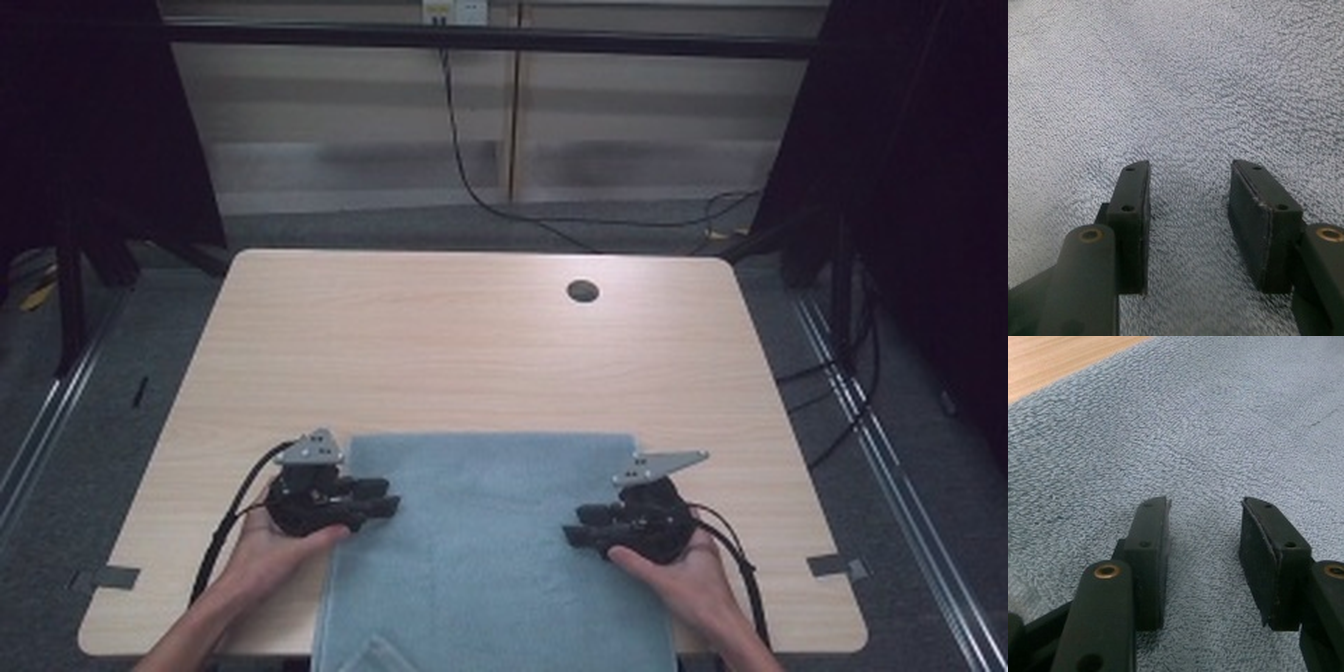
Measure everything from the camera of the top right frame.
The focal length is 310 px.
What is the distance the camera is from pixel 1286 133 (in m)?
0.14

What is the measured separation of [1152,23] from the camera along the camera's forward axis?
19.7 cm

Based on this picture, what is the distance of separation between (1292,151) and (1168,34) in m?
0.11

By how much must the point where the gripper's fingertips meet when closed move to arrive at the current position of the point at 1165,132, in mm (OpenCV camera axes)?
(-10, -25, 46)

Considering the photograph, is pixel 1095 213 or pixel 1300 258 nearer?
pixel 1300 258

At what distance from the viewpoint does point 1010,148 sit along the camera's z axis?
7.08 inches

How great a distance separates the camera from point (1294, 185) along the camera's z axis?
0.13 metres

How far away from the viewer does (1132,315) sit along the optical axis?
0.12 metres

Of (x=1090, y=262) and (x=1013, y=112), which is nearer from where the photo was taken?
(x=1090, y=262)

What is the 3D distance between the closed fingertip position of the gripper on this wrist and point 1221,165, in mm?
36

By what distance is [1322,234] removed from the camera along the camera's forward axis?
0.07 meters

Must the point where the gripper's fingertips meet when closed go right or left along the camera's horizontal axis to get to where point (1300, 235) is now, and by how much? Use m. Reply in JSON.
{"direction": "right", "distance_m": 0.026}

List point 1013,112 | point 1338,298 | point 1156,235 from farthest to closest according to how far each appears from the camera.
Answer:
point 1013,112 > point 1156,235 > point 1338,298

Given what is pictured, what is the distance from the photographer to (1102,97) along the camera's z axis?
180 millimetres

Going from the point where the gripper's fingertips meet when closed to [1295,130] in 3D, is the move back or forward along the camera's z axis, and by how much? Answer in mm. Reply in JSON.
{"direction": "forward", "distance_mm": 30}

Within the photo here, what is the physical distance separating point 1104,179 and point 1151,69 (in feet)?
0.24

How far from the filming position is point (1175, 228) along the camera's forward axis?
135 mm

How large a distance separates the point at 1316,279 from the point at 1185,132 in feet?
0.34

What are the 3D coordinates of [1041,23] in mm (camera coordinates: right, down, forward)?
(-104, -111, 228)

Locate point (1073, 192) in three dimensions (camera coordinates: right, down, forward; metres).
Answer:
(-0.054, 0.013, 0.156)

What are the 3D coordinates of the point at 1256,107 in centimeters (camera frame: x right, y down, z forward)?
(4.0, -3.0, 15.2)

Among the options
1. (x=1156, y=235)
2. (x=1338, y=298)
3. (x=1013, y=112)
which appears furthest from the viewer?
(x=1013, y=112)

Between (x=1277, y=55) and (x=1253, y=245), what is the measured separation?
4.64 inches

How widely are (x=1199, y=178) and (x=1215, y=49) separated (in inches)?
3.15

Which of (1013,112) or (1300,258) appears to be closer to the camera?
(1300,258)

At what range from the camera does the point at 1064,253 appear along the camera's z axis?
6.4cm

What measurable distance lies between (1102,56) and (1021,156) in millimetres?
81
